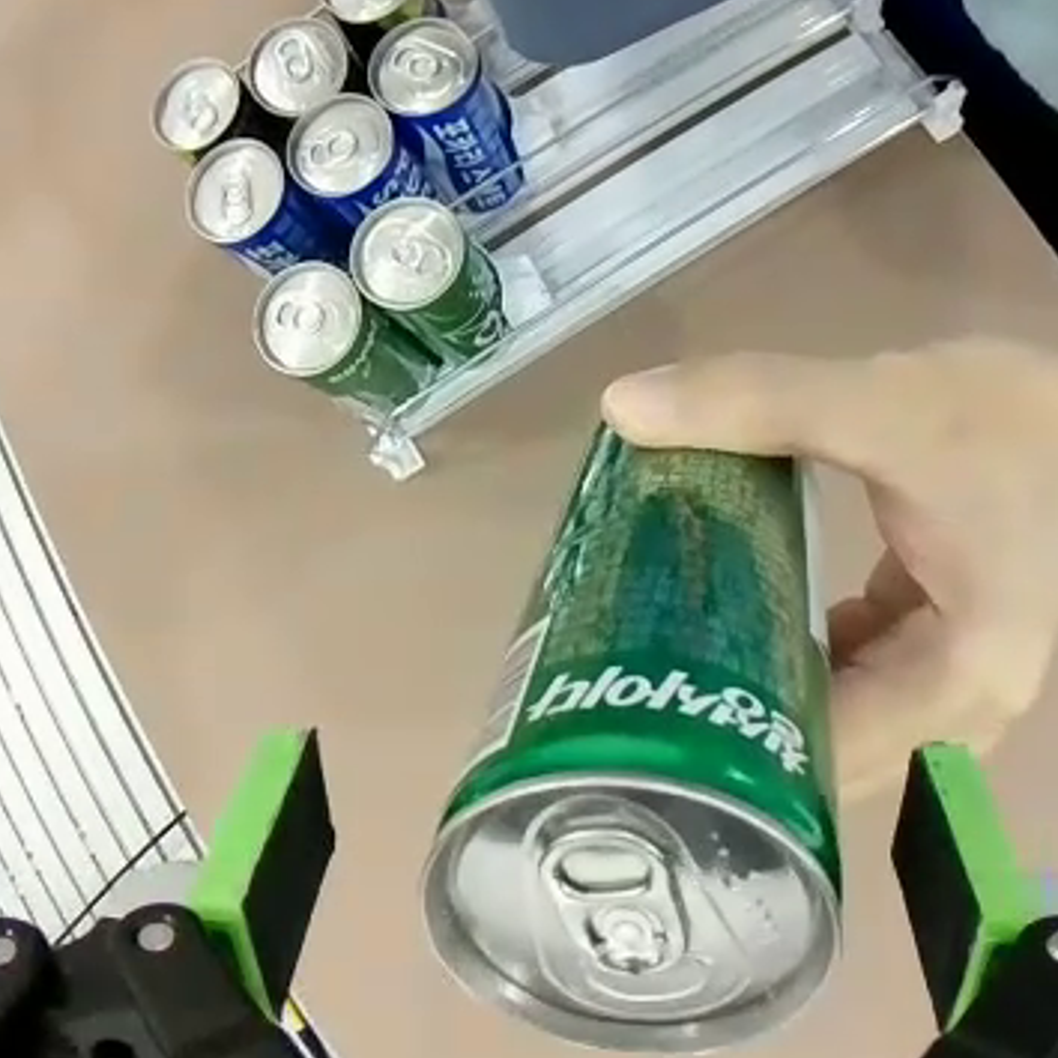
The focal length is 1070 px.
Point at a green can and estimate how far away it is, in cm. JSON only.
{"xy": [315, 330], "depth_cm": 46.0}
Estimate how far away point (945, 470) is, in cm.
21.8
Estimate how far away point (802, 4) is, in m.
0.593
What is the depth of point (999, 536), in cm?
21.8
